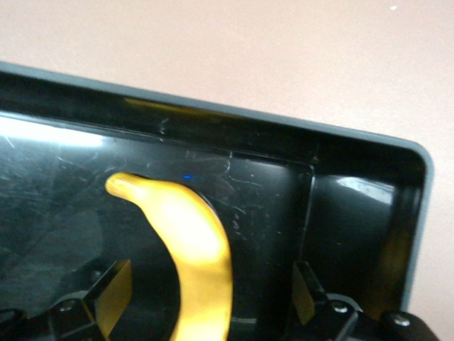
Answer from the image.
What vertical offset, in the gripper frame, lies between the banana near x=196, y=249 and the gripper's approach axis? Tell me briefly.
Looks like 2.0 cm up.
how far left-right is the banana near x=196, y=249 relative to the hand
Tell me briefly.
Roughly 0.9 cm left for the banana near x=196, y=249.
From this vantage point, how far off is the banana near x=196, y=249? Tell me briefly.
I'd estimate 15.7 cm.
